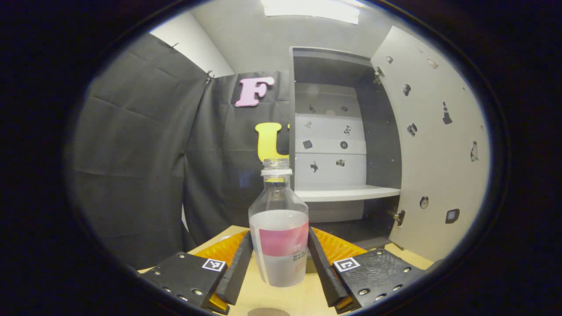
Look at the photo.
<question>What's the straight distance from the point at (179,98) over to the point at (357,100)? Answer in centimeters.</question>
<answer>122 cm.</answer>
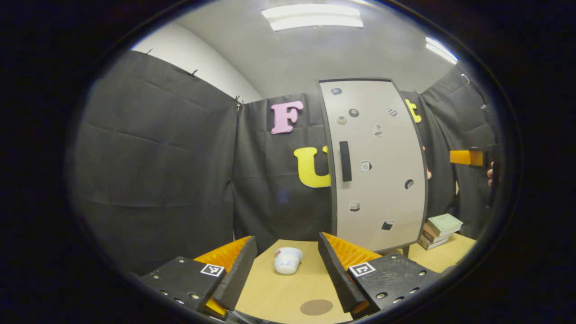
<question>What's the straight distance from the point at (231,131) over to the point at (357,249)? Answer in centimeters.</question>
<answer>132 cm.</answer>
